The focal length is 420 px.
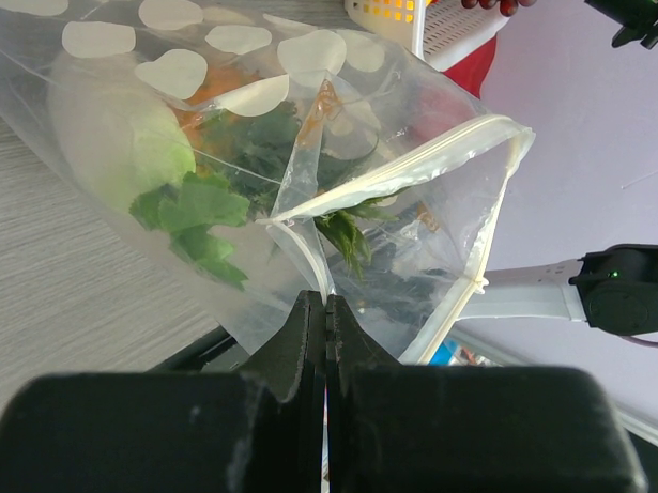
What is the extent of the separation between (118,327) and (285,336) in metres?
0.298

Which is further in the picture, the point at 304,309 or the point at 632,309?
the point at 632,309

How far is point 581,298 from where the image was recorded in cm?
44.8

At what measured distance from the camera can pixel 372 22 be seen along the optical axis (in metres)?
0.394

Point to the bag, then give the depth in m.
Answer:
(258, 148), 0.151 m

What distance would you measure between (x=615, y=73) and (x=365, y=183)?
0.718 m

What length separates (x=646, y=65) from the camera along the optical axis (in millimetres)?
622

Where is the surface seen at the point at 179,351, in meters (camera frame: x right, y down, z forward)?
(-0.149, 0.104, 0.418)

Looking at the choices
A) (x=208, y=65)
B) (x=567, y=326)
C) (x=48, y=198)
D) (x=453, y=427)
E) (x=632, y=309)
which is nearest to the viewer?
(x=453, y=427)

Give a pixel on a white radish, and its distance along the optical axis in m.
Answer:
(108, 137), 0.157 m

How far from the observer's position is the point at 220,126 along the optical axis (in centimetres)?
15.3

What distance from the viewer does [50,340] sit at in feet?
0.987

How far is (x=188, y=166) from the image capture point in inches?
5.83

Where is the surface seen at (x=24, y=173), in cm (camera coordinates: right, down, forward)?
(-18.0, -4.3, 24.7)

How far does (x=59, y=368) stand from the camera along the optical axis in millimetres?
314

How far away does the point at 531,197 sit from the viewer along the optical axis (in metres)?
0.792

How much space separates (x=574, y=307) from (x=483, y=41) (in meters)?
0.316

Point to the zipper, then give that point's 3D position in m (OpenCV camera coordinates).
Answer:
[417,164], at (0.031, -0.029, 0.146)

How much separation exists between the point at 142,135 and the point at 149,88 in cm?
2.2

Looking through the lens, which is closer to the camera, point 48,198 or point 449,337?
point 48,198
